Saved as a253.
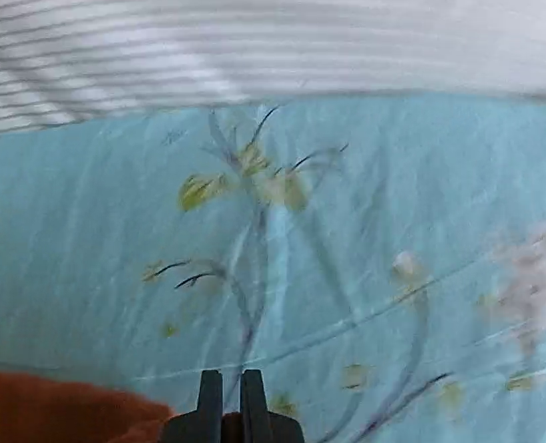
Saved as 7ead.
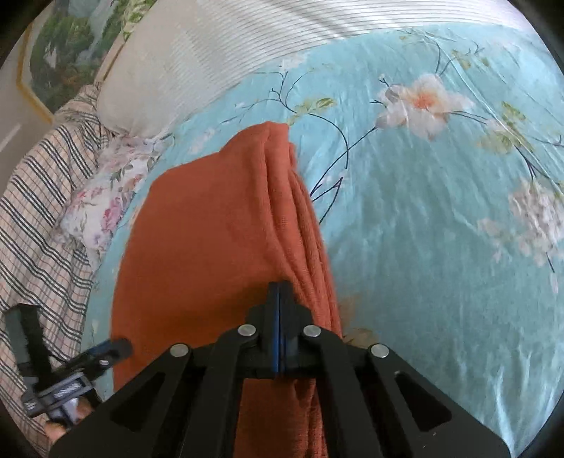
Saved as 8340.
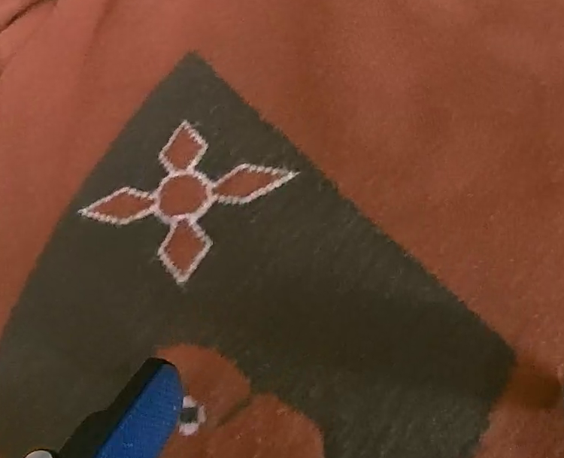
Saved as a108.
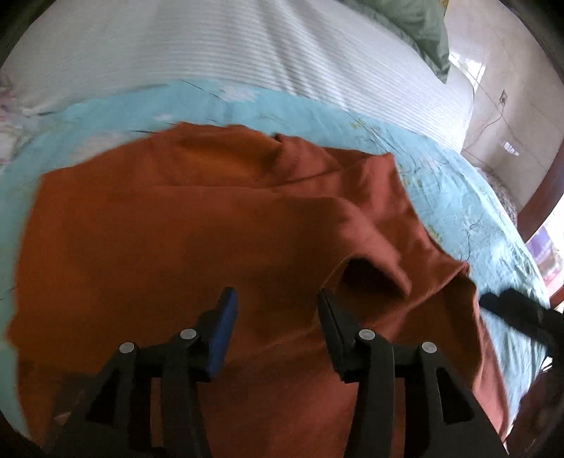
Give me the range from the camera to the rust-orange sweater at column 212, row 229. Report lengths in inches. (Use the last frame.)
6.0 inches

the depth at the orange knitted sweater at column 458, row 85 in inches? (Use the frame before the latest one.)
5.7 inches

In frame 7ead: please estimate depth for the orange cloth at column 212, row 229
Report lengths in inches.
6.1 inches

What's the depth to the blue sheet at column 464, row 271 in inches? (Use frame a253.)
6.4 inches

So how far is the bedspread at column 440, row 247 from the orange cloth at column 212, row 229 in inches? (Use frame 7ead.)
5.8 inches

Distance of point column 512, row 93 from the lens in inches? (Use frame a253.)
9.7 inches

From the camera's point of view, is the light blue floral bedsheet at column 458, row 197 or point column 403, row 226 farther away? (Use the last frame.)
the light blue floral bedsheet at column 458, row 197

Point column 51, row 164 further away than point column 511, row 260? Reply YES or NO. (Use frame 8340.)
YES

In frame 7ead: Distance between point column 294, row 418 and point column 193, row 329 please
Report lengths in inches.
3.3 inches

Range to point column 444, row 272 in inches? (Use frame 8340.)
4.8 inches

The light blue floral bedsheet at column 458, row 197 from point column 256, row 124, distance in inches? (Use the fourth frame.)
14.6 inches

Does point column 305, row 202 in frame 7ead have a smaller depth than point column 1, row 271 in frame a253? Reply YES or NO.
YES

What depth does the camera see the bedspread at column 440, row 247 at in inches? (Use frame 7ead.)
3.6 inches

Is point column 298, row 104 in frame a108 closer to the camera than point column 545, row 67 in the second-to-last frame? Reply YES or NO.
NO

